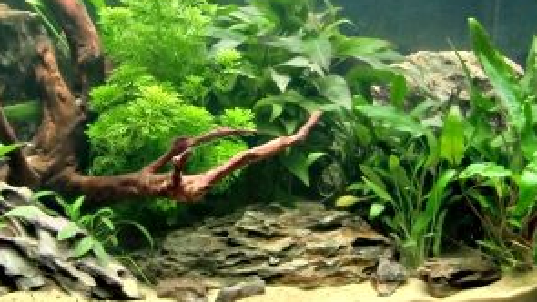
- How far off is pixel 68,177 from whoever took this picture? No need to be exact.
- Roughly 24 in from the viewpoint.
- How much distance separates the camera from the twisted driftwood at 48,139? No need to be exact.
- Estimated at 24 in.
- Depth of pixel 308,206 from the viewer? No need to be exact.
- Around 24 in.
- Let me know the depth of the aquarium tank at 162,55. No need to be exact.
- It's about 24 in away.
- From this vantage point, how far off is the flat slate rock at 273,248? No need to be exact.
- 23 in or so.
